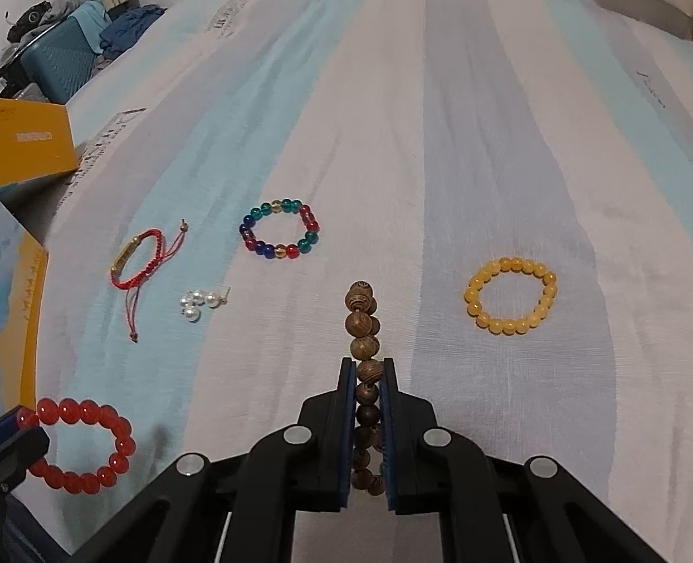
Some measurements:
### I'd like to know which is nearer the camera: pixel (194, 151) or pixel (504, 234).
pixel (504, 234)

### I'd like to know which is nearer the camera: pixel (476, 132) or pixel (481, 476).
pixel (481, 476)

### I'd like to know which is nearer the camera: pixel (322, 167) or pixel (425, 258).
pixel (425, 258)

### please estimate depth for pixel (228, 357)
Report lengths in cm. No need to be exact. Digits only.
23

